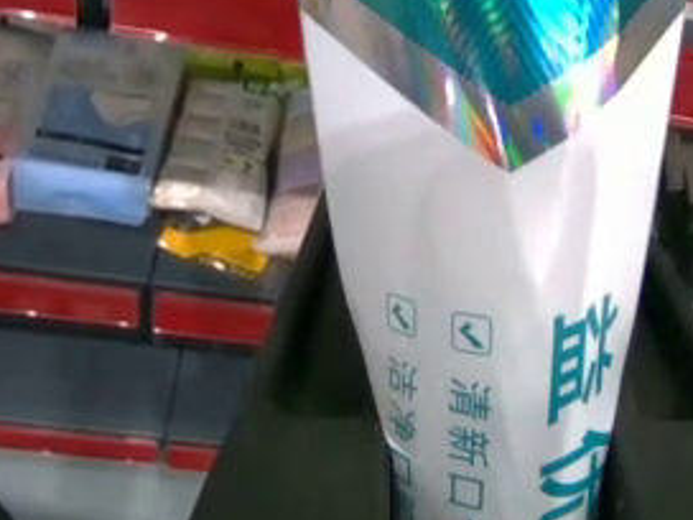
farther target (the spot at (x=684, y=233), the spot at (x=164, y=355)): the spot at (x=164, y=355)
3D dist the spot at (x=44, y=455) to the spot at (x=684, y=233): 844 millimeters
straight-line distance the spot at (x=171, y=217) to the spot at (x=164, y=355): 383 millimeters
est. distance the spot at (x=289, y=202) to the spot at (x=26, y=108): 250 millimeters
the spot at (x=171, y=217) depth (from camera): 767 millimeters
